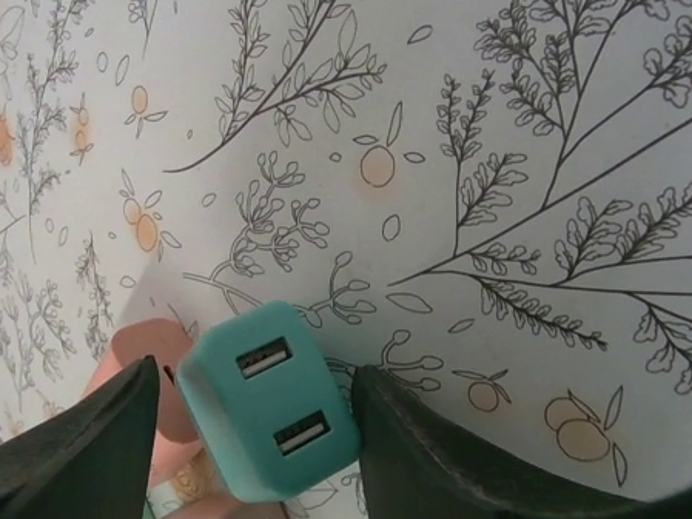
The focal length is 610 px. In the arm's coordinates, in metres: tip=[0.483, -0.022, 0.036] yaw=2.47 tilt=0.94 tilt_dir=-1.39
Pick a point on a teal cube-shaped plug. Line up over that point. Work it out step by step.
Teal cube-shaped plug: at (267, 422)
Where the gripper would land: (254, 377)
Error right in the image ≈ 0.018 m
Error up in the image ≈ -0.001 m
Image right, in the arm's axes = (cos(yaw), sin(yaw)) = (cos(2.47), sin(2.47)) = (-0.783, 0.622)
Image up, in the arm's axes = (-sin(yaw), cos(yaw)) = (-0.622, -0.783)
Move = error right × image right + error up × image up = 0.018 × (-0.783, 0.622) + (-0.001) × (-0.622, -0.783) = (-0.013, 0.012) m
Target = tip + move = (0.483, -0.022) + (-0.013, 0.012) = (0.470, -0.010) m
Distance to move = √((-0.013)² + 0.012²) = 0.018 m
Lined up to begin with (within 0.02 m)? 0.018 < 0.02, so yes
